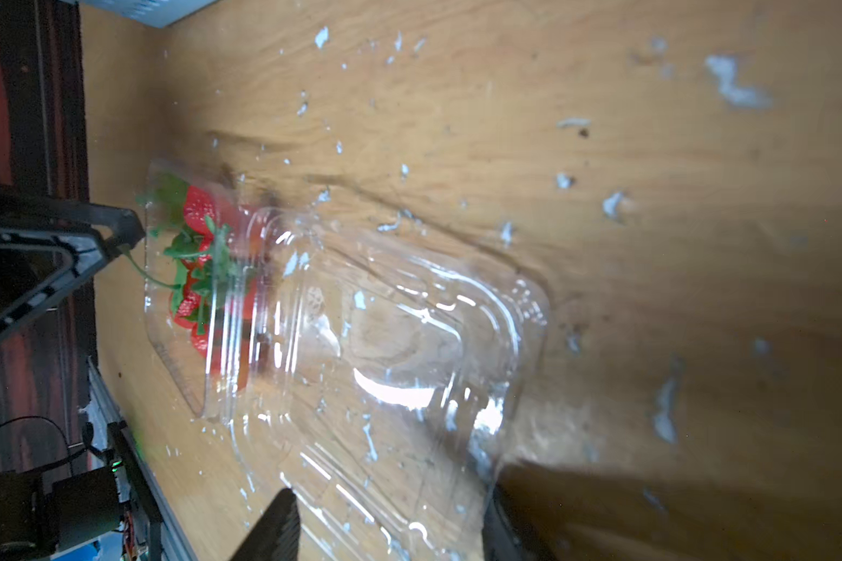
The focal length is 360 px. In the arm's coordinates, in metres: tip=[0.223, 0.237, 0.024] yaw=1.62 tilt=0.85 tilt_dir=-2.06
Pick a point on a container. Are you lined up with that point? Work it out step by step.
Container: at (361, 361)
Spot straight below the gripper: (427, 476)
Offset right in the image ≈ -0.029 m
Offset up in the image ≈ 0.028 m
Image right, in the arm's axes = (cos(yaw), sin(yaw)) = (cos(1.62), sin(1.62)) = (-0.049, 0.999)
Image up, in the arm's axes = (-sin(yaw), cos(yaw)) = (-0.999, -0.049)
Move = offset right × image right + offset up × image up = -0.029 × (-0.049, 0.999) + 0.028 × (-0.999, -0.049) = (-0.027, -0.030) m
New position = tip + move = (0.223, 0.237) + (-0.027, -0.030) = (0.196, 0.207) m
Distance to move = √((-0.027)² + (-0.030)²) = 0.040 m
Lined up (within 0.02 m)? 0.040 ≥ 0.02, so no
